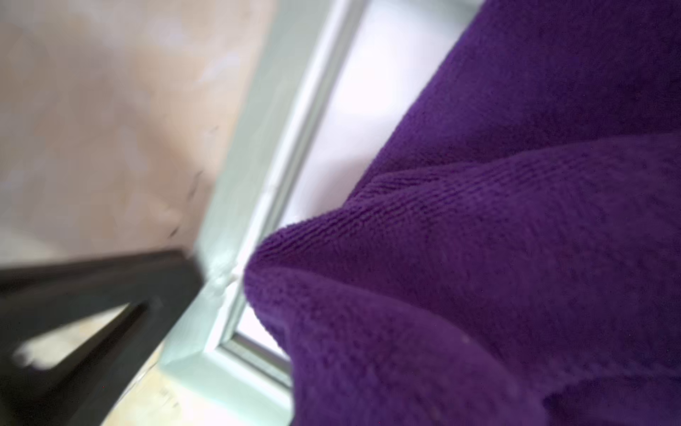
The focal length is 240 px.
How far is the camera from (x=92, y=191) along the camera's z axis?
127 mm

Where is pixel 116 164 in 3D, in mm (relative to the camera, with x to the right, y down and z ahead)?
(-116, -22, 122)

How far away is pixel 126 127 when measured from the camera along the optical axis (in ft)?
0.389

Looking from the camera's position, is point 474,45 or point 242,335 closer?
point 474,45

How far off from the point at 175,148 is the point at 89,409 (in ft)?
0.306

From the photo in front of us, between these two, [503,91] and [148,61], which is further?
[148,61]

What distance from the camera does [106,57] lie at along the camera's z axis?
116 mm

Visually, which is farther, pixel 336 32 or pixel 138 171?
pixel 138 171

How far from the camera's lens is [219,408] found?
4.70 inches

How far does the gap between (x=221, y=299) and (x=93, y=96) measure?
11.6cm

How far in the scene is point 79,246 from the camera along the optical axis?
0.133m

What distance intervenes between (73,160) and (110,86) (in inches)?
1.76

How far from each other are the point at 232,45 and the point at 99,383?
12.0 cm

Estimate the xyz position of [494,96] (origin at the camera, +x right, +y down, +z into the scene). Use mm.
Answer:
(50, -35, 78)

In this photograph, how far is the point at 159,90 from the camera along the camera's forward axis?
0.369 ft

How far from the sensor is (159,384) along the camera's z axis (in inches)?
5.10

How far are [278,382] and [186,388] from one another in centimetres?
5.8

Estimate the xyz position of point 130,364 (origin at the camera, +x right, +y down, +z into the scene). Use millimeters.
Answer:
(-69, 47, 78)

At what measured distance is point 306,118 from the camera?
92 millimetres

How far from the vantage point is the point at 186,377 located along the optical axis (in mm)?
122

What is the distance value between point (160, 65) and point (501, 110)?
14.4cm
